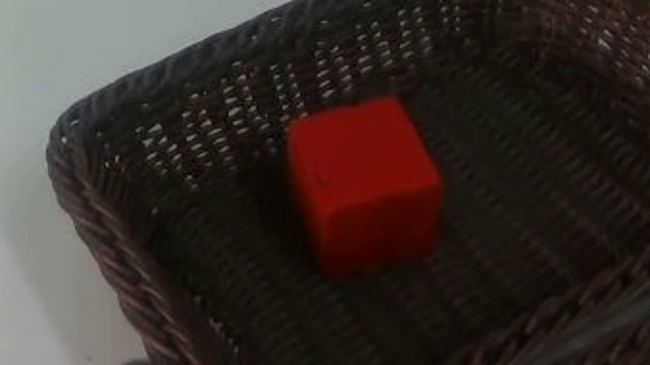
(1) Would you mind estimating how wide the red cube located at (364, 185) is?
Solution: Best guess: 5.8 centimetres.
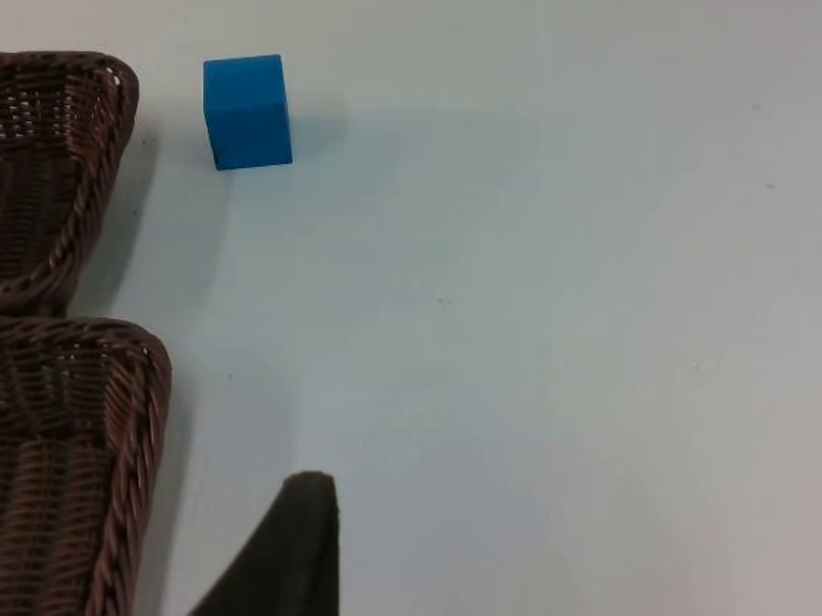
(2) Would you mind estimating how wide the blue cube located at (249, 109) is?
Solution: Best guess: 4.9 centimetres.
